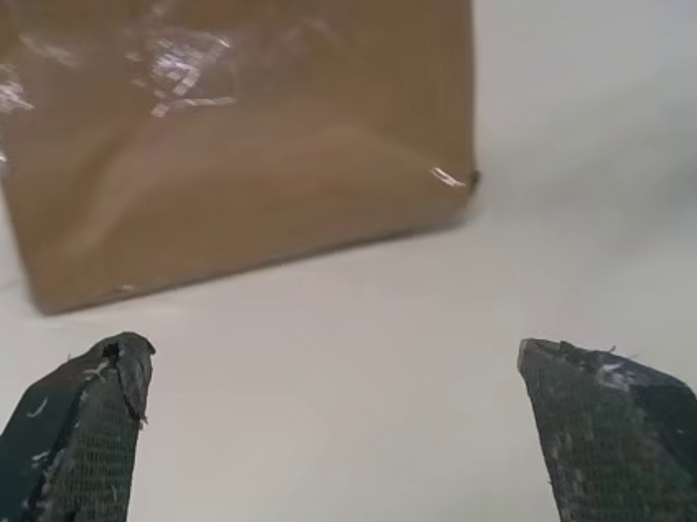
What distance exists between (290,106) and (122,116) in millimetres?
68

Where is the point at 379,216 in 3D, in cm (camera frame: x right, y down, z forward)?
(1.3, -1.9, 29.9)

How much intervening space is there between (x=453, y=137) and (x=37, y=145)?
17.4 centimetres

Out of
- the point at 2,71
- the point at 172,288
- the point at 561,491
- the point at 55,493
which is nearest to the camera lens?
the point at 55,493

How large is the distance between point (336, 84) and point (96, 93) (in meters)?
0.10

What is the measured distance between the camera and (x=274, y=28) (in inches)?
10.38

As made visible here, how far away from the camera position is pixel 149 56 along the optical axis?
0.25 metres

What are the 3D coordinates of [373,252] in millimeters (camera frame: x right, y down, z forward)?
(10, -3, 301)

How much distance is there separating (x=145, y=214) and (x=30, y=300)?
0.07m

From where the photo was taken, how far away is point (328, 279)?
0.29 m

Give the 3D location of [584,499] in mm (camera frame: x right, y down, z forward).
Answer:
(30, 31, 85)

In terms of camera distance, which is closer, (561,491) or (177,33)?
(561,491)

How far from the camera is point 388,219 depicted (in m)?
0.30

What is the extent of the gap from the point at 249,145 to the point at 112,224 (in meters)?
0.07

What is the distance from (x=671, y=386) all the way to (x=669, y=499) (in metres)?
0.01

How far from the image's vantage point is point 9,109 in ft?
0.77

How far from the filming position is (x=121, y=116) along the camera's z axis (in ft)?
0.82

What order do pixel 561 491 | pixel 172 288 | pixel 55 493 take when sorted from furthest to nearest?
pixel 172 288, pixel 561 491, pixel 55 493

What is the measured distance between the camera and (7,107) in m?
0.23

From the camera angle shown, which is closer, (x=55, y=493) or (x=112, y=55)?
(x=55, y=493)

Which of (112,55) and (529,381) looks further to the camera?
(112,55)

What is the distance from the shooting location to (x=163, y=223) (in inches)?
10.53

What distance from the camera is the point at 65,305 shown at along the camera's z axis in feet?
0.88
